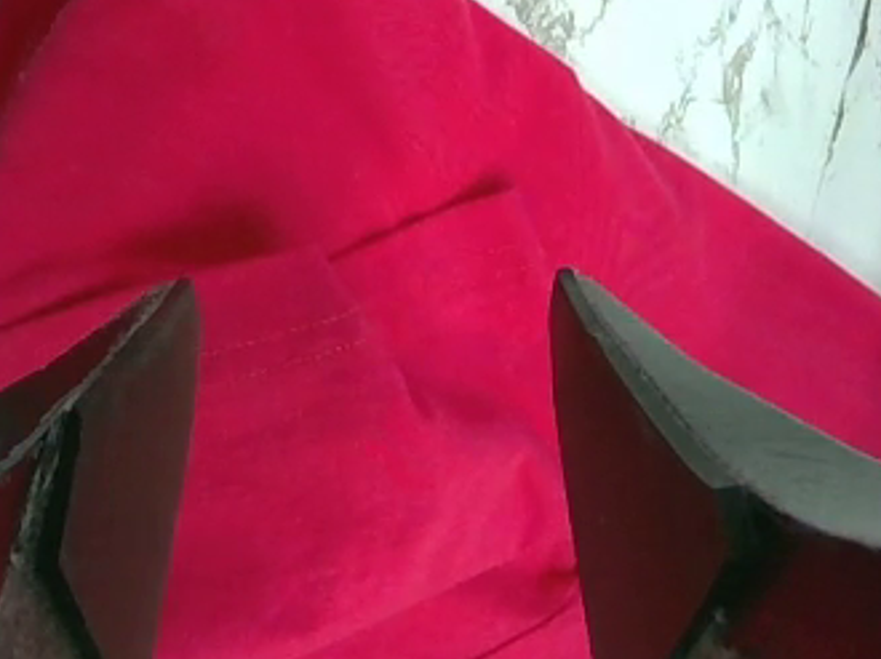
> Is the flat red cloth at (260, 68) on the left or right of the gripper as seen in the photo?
left
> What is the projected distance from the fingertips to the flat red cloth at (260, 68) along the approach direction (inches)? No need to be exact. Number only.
3
